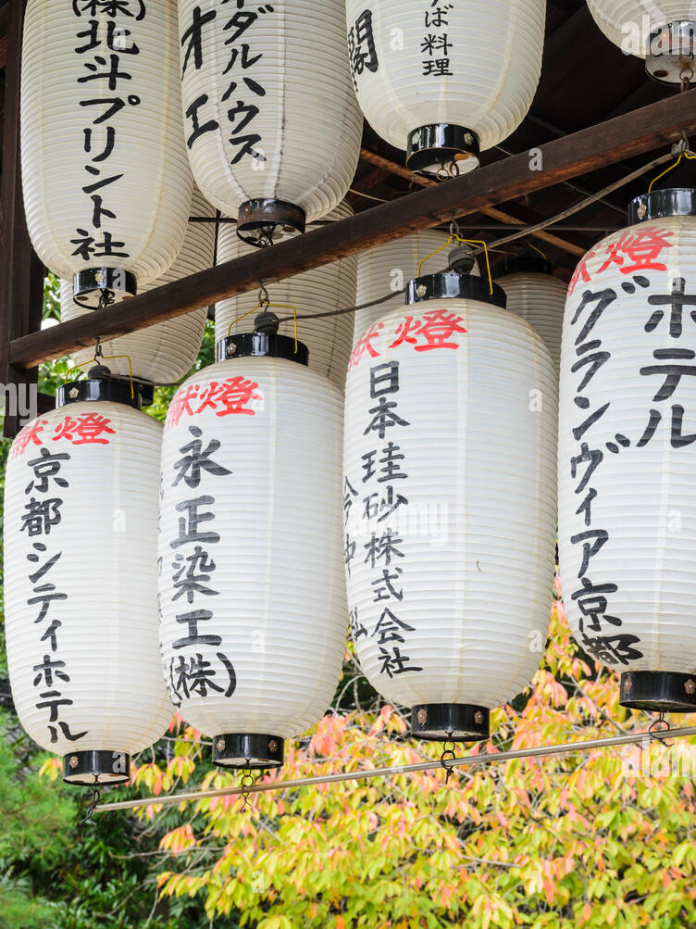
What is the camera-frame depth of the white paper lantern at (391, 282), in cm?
317.0
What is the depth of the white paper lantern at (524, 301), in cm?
310.9
